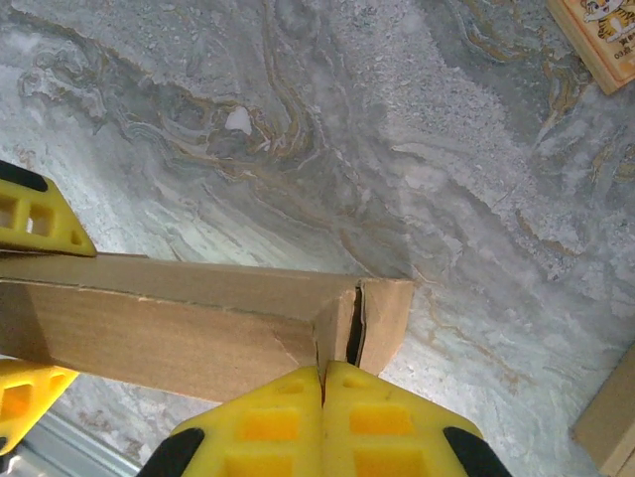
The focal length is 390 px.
Input: how far apart the printed wooden tile at (600,35) and the box at (169,324)
Tell me briefly.
Output: I'd say 9.2 in.
Input: How far into the scene is the printed wooden tile at (600,35), counting from the camera? Tell me briefly.
Output: The printed wooden tile at (600,35) sits about 7.4 in away.
Input: So how far away from us is the box at (169,324) in this picture? Tell me briefly.
Output: Roughly 4.2 in from the viewpoint.
Input: Okay, how far behind the point at (474,73) does the point at (292,247) sit? Tell me briefly.
Output: Roughly 1.7 in.
